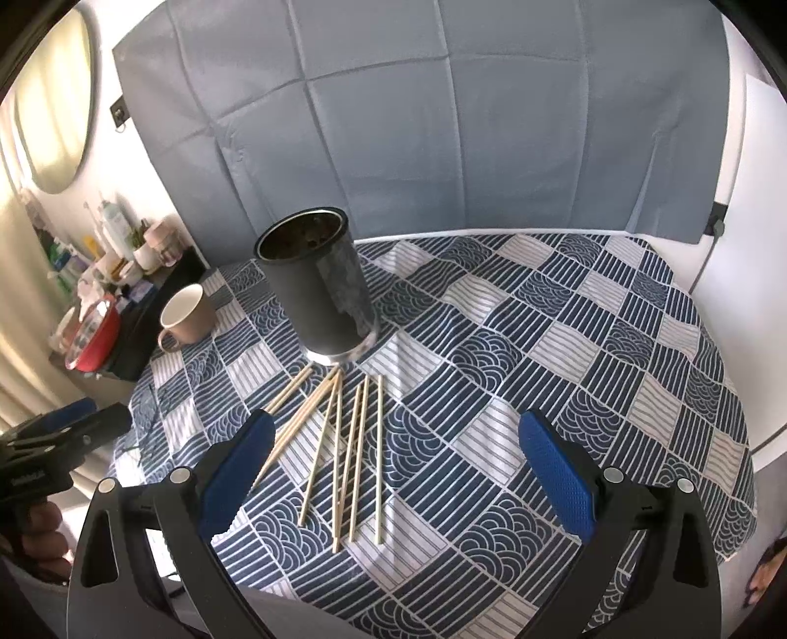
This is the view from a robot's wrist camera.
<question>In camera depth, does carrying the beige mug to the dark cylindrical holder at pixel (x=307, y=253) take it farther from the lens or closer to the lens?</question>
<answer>Closer</answer>
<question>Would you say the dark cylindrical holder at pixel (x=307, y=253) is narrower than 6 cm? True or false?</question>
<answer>False</answer>
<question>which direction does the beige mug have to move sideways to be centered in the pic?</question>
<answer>Right</answer>
